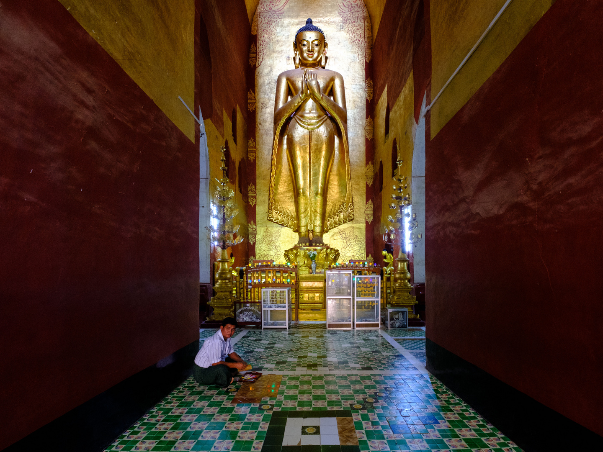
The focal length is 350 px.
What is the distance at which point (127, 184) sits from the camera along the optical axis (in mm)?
2385

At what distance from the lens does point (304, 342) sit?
4.82 meters

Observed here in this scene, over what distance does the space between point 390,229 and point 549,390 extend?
6.02 meters

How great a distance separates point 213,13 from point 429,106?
5.69m

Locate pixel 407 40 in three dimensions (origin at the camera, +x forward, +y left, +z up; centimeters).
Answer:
(721, -216, 378)

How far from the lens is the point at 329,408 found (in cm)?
260

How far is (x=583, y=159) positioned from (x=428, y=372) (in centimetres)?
258

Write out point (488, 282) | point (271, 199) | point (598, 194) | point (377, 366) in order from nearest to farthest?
point (598, 194)
point (488, 282)
point (377, 366)
point (271, 199)

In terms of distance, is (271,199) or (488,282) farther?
(271,199)

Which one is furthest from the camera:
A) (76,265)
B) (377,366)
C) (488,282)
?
(377,366)

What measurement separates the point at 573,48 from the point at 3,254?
2.57 m

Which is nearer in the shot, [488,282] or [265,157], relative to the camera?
[488,282]

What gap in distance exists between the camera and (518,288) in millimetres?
1988

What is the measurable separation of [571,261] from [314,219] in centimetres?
808

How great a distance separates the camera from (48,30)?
5.47ft

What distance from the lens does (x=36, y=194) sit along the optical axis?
1597 millimetres

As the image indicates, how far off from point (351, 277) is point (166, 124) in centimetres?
386

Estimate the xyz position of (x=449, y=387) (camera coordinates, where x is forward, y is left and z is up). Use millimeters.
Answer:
(2969, -1243, -1356)

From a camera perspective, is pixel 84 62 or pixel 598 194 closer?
pixel 598 194

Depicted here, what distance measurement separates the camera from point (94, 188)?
2.02m

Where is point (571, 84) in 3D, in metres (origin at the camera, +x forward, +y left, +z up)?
(1.58, -1.21, 0.63)

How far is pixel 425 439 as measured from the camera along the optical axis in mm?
2135

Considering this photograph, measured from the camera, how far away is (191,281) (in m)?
3.54
